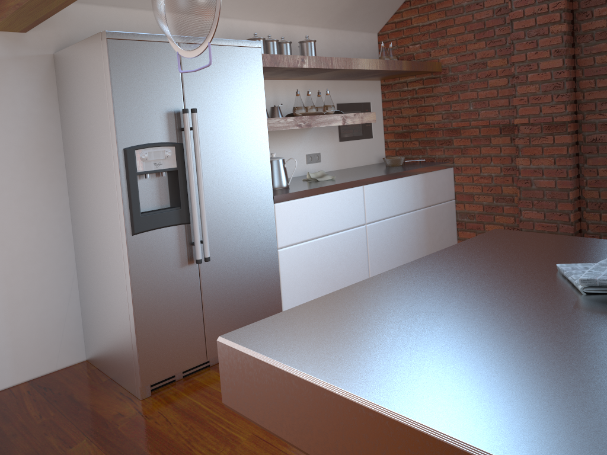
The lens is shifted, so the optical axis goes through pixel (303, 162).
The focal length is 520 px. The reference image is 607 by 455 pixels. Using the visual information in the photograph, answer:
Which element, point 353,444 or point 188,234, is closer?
point 353,444

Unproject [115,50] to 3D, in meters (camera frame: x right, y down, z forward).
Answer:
(-0.87, -0.52, 2.42)

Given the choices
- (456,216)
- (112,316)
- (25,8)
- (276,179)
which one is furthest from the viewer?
(456,216)

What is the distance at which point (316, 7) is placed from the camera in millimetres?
4089

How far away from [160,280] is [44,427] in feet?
2.62

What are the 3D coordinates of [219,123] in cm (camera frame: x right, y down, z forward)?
(-46, -21, 281)

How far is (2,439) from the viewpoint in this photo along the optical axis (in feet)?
7.47

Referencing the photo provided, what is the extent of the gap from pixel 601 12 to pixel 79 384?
3.92 m

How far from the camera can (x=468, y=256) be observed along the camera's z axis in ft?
4.34

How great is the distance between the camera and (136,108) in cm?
249

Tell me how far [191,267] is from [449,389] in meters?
2.16

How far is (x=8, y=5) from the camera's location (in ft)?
7.80

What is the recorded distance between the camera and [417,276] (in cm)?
119

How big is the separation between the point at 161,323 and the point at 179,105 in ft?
3.59

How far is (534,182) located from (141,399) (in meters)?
2.95

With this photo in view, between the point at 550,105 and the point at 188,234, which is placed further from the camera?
the point at 550,105

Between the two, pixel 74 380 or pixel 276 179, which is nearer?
pixel 74 380

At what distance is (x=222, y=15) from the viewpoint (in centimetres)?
367

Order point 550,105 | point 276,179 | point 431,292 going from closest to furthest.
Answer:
point 431,292 → point 276,179 → point 550,105

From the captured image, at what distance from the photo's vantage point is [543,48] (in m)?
3.66

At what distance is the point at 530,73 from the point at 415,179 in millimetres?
1127

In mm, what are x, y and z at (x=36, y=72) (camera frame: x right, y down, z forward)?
(-1464, -490, 2860)

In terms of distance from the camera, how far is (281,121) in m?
3.20
